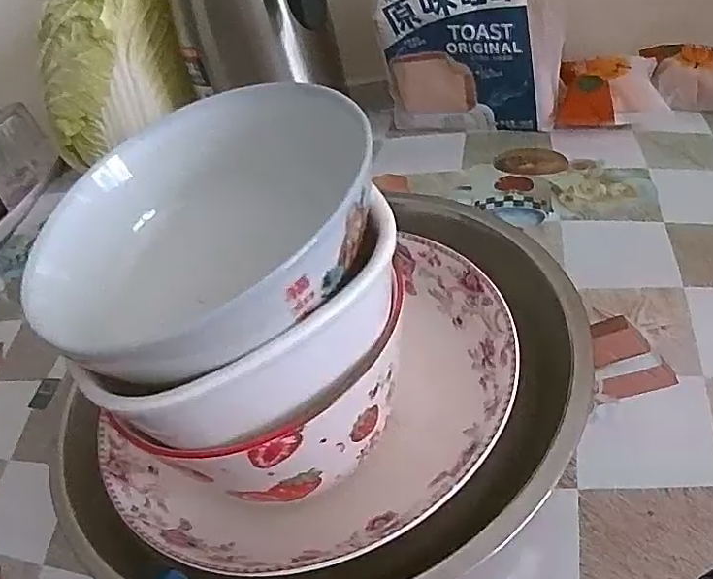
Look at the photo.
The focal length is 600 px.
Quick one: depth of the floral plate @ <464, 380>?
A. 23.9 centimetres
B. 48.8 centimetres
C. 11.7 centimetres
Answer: A. 23.9 centimetres
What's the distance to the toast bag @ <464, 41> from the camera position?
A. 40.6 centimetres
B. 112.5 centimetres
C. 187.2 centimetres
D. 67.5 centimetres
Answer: A. 40.6 centimetres
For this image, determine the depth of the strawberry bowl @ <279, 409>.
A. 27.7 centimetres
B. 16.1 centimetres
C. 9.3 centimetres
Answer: B. 16.1 centimetres
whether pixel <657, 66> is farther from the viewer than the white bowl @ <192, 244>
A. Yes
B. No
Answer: A. Yes
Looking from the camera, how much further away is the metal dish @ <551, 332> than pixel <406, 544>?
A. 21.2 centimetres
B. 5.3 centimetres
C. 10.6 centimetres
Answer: B. 5.3 centimetres
